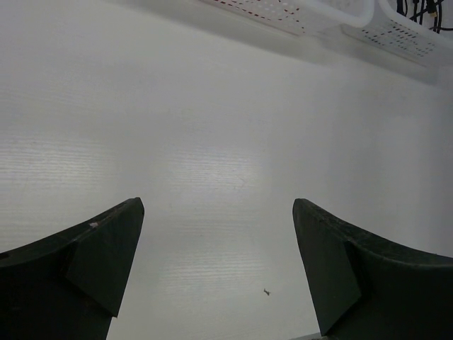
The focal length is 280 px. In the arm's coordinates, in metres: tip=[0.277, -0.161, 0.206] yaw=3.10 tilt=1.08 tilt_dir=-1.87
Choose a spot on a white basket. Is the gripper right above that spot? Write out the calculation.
White basket: at (296, 17)
Where the gripper would land: (152, 208)
Error right in the picture: about 0.172 m
Error up in the picture: about 0.258 m
Picture right, in the arm's axes = (cos(yaw), sin(yaw)) = (cos(3.10), sin(3.10)) = (-0.999, 0.042)
Picture up, in the arm's axes = (-sin(yaw), cos(yaw)) = (-0.042, -0.999)
Move = error right * picture right + error up * picture up = 0.172 * (-0.999, 0.042) + 0.258 * (-0.042, -0.999) = (-0.183, -0.251) m
Target = tip + move = (0.277, -0.161) + (-0.183, -0.251) = (0.094, -0.412) m
Length of the move = sqrt((-0.183)^2 + (-0.251)^2) = 0.311 m
Lined up (within 0.02 m)? 0.311 >= 0.02, so no
